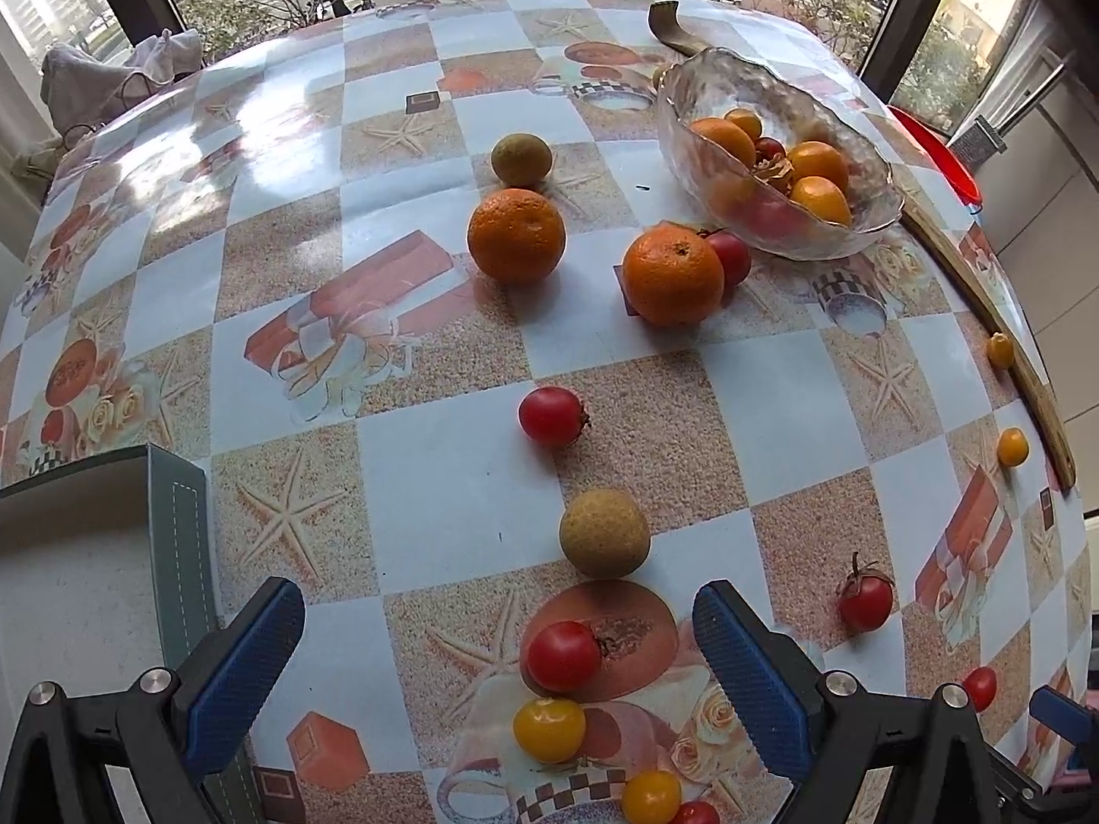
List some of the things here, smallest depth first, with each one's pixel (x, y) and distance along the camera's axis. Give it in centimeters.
1. yellow cherry tomato: [549, 730]; 11.9 cm
2. red cherry tomato: [866, 601]; 12.1 cm
3. red cherry tomato: [564, 656]; 12.5 cm
4. red cherry tomato: [554, 416]; 14.8 cm
5. orange tangerine: [819, 195]; 15.2 cm
6. red cherry tomato: [733, 255]; 15.9 cm
7. orange tangerine: [726, 134]; 16.1 cm
8. clear glass bowl: [715, 80]; 17.4 cm
9. red cherry tomato: [768, 148]; 17.6 cm

